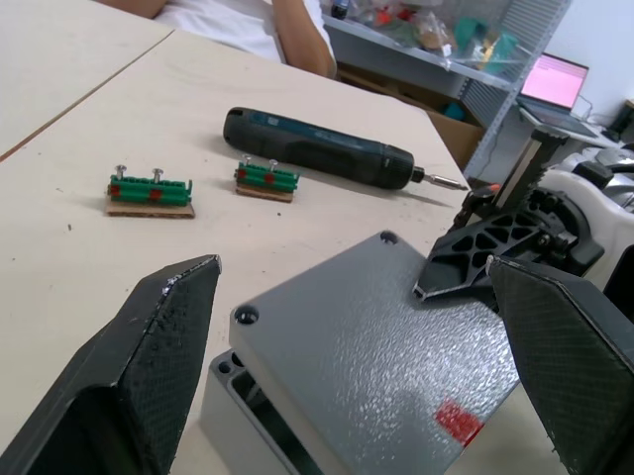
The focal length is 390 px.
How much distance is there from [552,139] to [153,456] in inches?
6.95

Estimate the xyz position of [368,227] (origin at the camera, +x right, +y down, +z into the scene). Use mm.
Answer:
(40, -7, 311)

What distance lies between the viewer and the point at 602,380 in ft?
0.201

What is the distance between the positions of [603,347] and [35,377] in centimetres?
18.4

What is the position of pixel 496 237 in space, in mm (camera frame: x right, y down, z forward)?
(74, 1, 160)

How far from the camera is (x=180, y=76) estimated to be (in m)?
0.423

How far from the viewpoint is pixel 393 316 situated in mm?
132

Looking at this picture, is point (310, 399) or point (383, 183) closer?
point (310, 399)

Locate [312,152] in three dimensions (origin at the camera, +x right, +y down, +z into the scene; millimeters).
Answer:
(-4, -71, 339)

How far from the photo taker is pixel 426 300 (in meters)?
0.138

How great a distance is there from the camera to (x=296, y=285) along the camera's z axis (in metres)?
0.135

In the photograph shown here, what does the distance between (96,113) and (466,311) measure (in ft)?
1.025

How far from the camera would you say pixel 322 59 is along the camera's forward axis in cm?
94.1

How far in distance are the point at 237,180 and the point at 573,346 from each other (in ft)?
0.822

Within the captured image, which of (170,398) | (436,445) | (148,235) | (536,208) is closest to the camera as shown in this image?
(170,398)

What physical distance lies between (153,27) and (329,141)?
14.16 inches

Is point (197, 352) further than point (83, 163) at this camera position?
No

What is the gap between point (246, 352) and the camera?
0.117m

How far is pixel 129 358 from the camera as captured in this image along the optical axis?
0.059 meters

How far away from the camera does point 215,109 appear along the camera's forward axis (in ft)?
1.270

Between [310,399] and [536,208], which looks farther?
[536,208]

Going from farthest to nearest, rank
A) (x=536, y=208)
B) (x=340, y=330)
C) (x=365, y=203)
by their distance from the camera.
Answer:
(x=365, y=203) > (x=536, y=208) > (x=340, y=330)

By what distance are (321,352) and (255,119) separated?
0.250m
